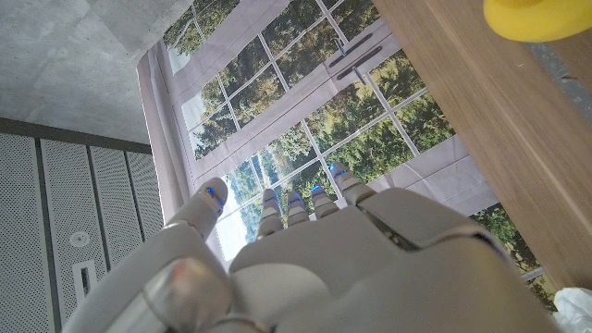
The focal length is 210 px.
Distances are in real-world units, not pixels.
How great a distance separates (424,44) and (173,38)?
36.57 inches

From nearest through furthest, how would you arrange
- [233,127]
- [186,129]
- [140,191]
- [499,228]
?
[499,228] < [233,127] < [186,129] < [140,191]

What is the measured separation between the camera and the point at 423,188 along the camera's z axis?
0.456 m

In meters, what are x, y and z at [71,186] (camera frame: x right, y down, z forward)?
(-1.141, 0.073, 1.076)

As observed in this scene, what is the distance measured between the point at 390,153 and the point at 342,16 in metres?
0.372

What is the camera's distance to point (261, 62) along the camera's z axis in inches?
26.09

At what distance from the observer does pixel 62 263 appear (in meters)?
0.926

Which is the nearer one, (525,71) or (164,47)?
(525,71)

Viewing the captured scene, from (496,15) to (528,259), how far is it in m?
0.424

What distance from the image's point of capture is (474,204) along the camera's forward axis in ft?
1.386

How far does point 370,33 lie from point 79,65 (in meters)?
1.200

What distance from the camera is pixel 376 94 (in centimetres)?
51.1

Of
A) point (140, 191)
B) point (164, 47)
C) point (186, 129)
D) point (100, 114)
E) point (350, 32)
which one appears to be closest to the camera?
point (350, 32)

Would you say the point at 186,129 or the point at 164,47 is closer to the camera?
the point at 186,129

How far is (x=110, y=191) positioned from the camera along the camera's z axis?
1.208m

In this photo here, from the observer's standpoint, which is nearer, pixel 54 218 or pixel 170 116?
pixel 170 116

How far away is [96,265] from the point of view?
101.3 cm

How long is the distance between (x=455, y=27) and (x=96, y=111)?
5.100 feet

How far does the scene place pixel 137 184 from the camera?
135.2 cm

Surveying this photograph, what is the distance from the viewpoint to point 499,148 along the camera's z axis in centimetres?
33.2

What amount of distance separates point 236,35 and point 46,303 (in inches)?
48.47

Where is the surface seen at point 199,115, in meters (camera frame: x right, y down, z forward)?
(-0.332, -0.185, 0.746)

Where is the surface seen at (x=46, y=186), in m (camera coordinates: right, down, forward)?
(-1.180, 0.068, 1.000)
